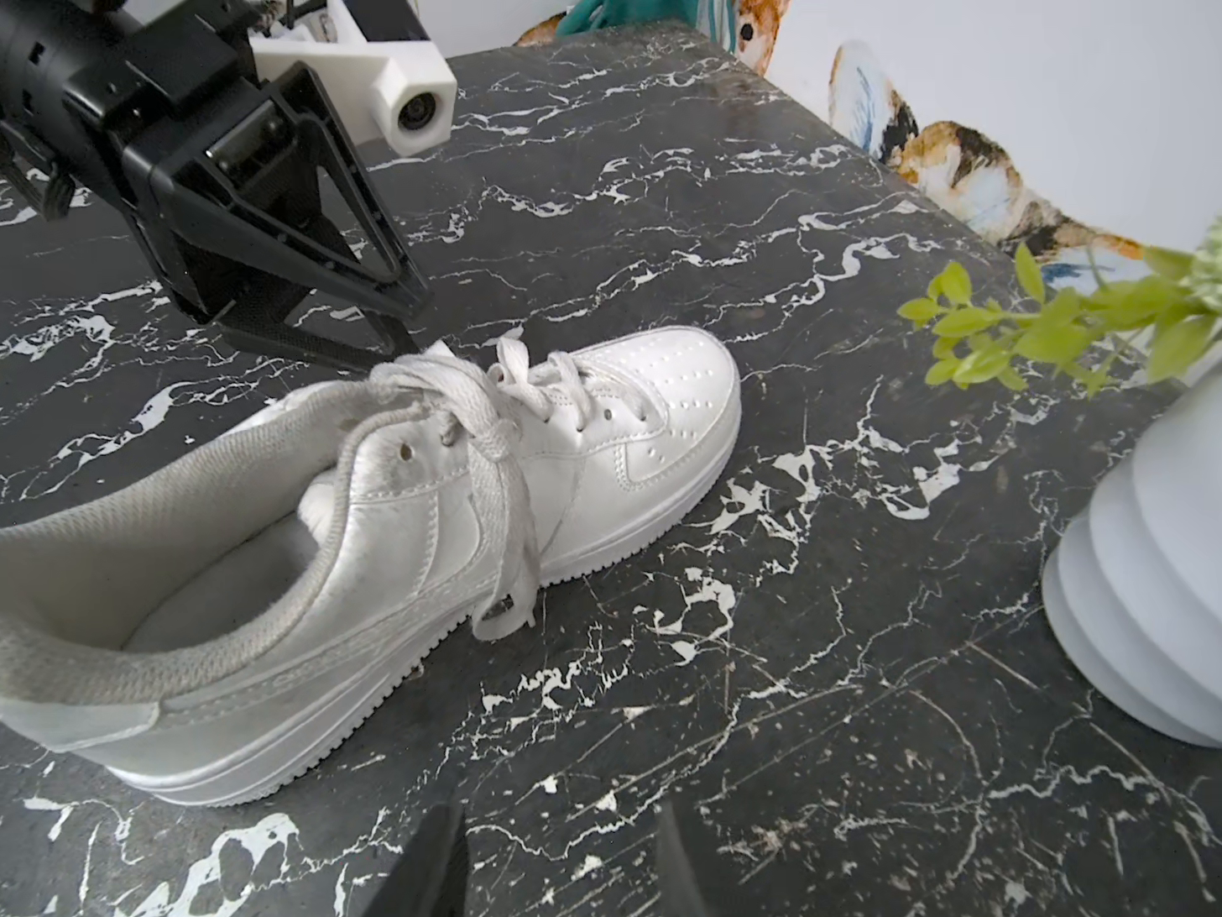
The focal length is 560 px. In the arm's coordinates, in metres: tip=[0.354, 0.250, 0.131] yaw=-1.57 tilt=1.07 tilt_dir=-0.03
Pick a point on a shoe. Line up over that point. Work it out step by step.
Shoe: at (185, 627)
Where the gripper would land: (545, 880)
Error right in the image ≈ -0.120 m
Error up in the image ≈ 0.061 m
Image right, in the arm's axes = (cos(yaw), sin(yaw)) = (cos(-1.57), sin(-1.57)) = (0.001, -1.000)
Image up, in the arm's axes = (-sin(yaw), cos(yaw)) = (1.000, 0.001)
Move = error right * image right + error up * image up = -0.120 * (0.001, -1.000) + 0.061 * (1.000, 0.001) = (0.061, 0.120) m
Target = tip + move = (0.354, 0.250) + (0.061, 0.120) = (0.415, 0.370) m
Distance to move = sqrt(0.061^2 + 0.120^2) = 0.135 m
Lined up to begin with (within 0.02 m)? 0.135 >= 0.02, so no
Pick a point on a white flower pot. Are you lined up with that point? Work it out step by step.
White flower pot: at (1220, 564)
Where the gripper would land: (545, 880)
Error right in the image ≈ 0.202 m
Error up in the image ≈ 0.074 m
Image right, in the arm's axes = (cos(yaw), sin(yaw)) = (cos(-1.57), sin(-1.57)) = (0.001, -1.000)
Image up, in the arm's axes = (-sin(yaw), cos(yaw)) = (1.000, 0.001)
Move = error right * image right + error up * image up = 0.202 * (0.001, -1.000) + 0.074 * (1.000, 0.001) = (0.074, -0.202) m
Target = tip + move = (0.354, 0.250) + (0.074, -0.202) = (0.428, 0.048) m
Distance to move = sqrt(0.074^2 + (-0.202)^2) = 0.215 m
Lined up (within 0.02 m)? 0.215 >= 0.02, so no
